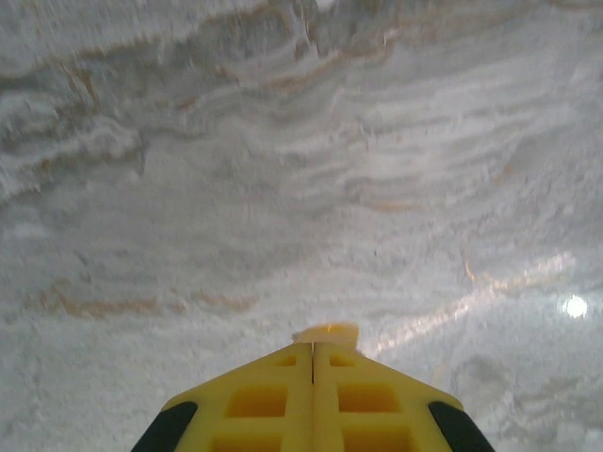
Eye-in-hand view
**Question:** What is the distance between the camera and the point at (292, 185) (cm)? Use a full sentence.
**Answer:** From the lens, the point at (292, 185) is about 19.1 cm away.

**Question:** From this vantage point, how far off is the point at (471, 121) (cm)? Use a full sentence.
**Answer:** The distance from the camera to the point at (471, 121) is 18.7 cm.

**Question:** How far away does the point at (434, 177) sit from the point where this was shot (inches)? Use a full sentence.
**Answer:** Relative to the camera, the point at (434, 177) sits at a depth of 7.5 in.

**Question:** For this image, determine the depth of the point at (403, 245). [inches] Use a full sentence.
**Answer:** The point at (403, 245) lies at roughly 7.6 in from the camera.

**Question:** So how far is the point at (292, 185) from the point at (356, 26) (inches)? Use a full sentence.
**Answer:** The 3D distance between the point at (292, 185) and the point at (356, 26) comes to 3.4 in.

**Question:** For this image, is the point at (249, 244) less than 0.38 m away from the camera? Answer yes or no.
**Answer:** Yes.

